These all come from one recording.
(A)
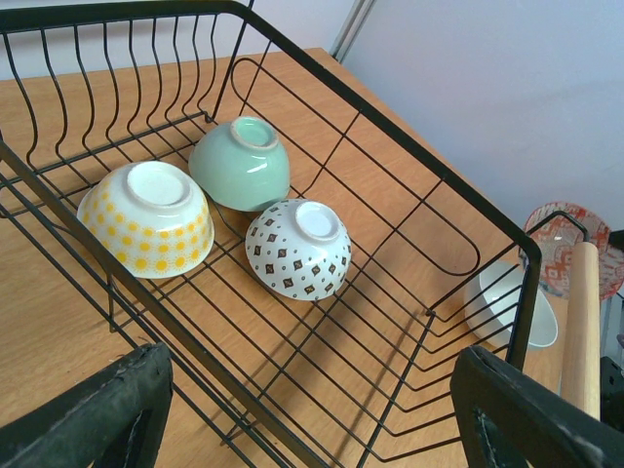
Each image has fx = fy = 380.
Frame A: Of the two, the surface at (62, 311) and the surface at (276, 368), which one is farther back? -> I think the surface at (276, 368).
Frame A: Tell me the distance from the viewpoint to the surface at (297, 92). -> Estimated at 66.7 centimeters.
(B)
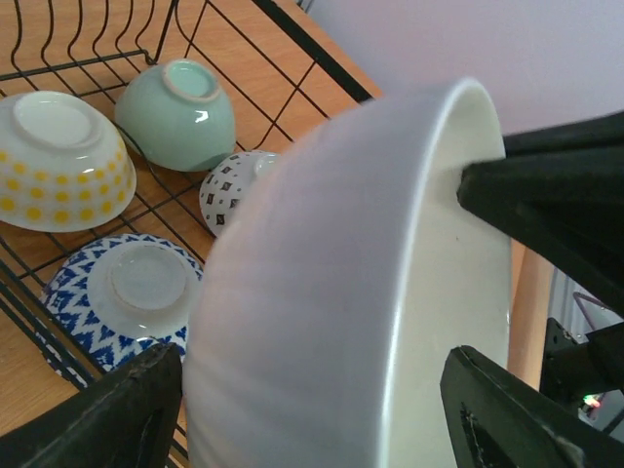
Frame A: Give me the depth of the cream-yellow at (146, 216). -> 31.0 centimeters.
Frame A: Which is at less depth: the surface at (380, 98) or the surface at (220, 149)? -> Should be the surface at (220, 149).
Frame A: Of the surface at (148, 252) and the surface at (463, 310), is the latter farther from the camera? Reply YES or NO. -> YES.
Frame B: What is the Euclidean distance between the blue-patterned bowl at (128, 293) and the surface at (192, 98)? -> approx 19.3 centimeters
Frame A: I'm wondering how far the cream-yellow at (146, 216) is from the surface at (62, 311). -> Best guess: 10.1 centimeters.
